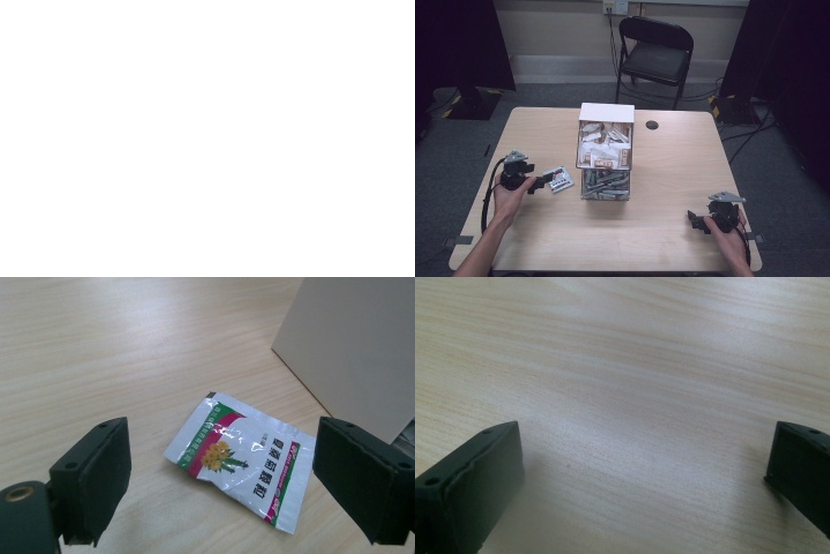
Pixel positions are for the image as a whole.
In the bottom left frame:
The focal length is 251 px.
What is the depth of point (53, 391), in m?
0.171
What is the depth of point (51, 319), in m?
0.209
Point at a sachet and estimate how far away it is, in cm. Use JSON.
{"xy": [243, 461], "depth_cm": 15.4}
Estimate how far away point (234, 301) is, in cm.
27.3
